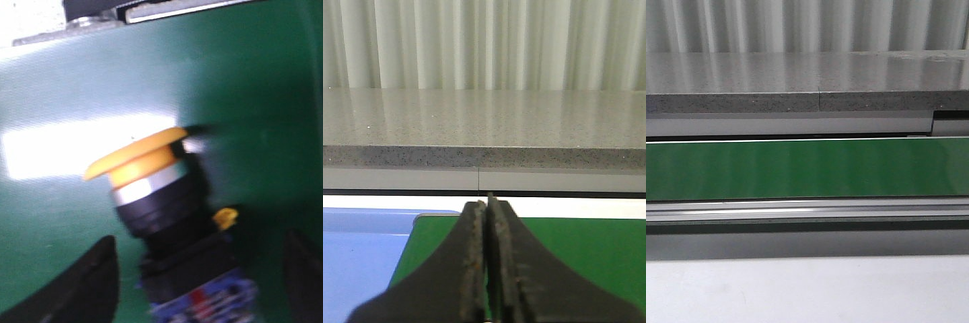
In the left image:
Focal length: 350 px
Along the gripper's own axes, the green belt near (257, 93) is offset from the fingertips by 0.02 m right, 0.05 m up and 0.05 m forward.
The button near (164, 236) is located 0.02 m from the end effector's fingertips.
